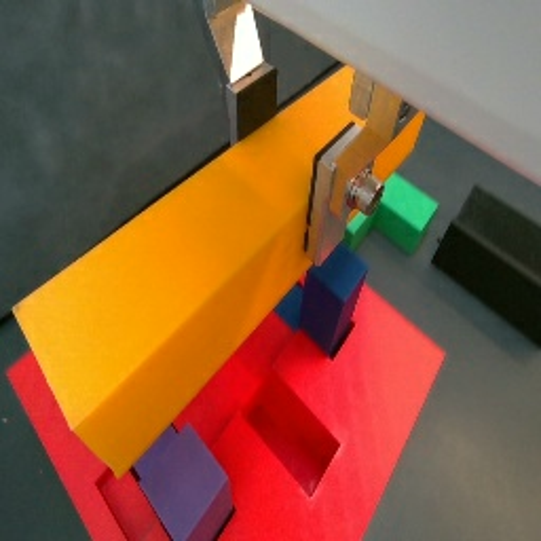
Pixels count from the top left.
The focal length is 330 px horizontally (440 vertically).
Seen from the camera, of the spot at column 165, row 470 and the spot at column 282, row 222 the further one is the spot at column 165, row 470.
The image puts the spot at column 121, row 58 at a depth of 0.366 m.
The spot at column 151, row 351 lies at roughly 0.089 m from the camera.
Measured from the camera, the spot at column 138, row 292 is 0.097 m away.
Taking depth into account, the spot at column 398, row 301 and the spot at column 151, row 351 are 0.306 m apart.
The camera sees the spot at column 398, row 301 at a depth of 0.344 m.
